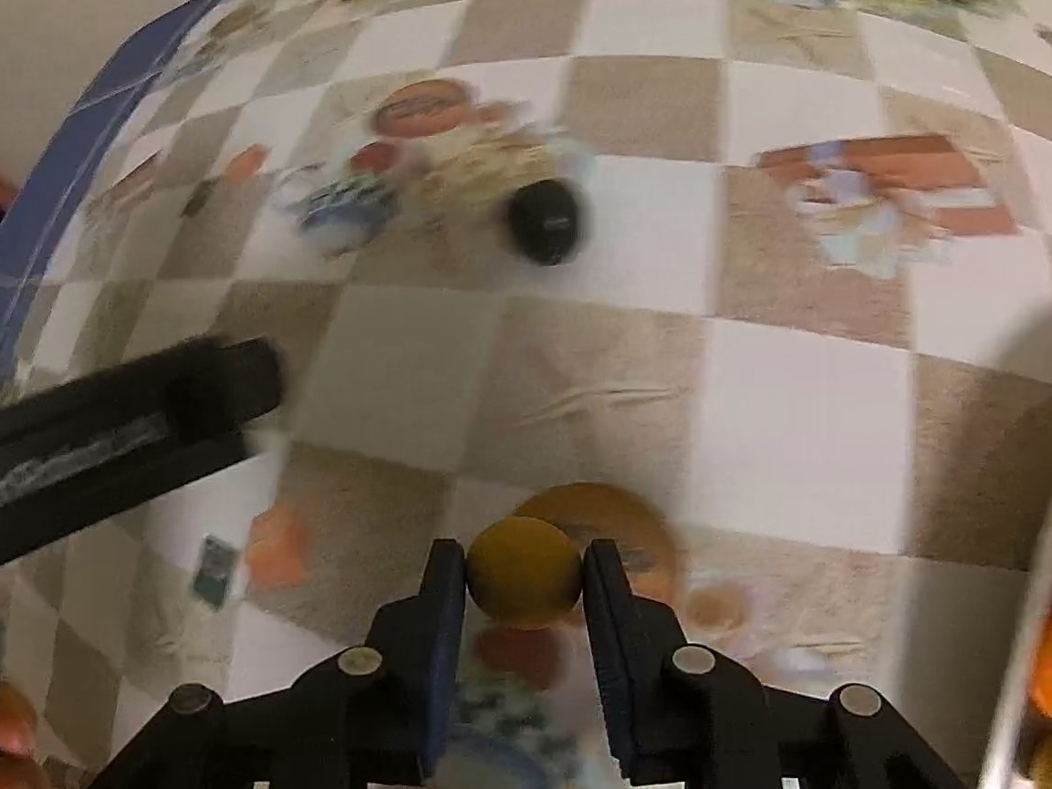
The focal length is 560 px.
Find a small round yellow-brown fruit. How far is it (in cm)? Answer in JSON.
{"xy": [522, 561], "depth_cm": 11.6}
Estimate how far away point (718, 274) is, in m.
0.16
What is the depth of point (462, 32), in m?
0.23
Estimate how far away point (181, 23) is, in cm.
39.7
